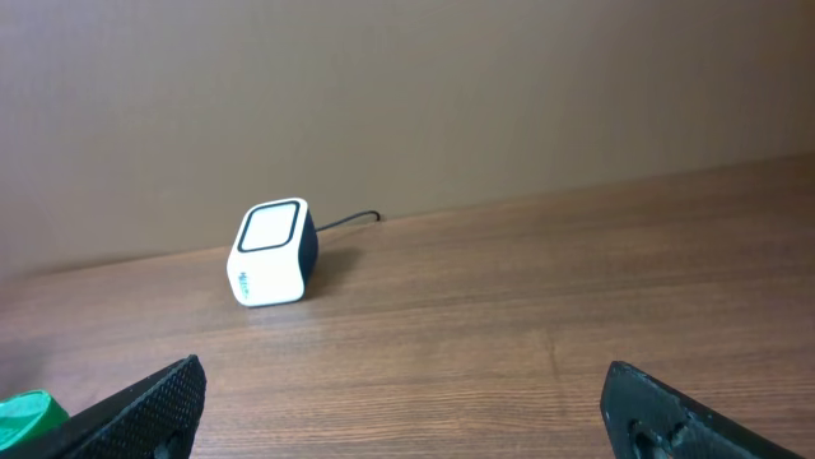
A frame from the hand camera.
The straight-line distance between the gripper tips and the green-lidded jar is 332mm.
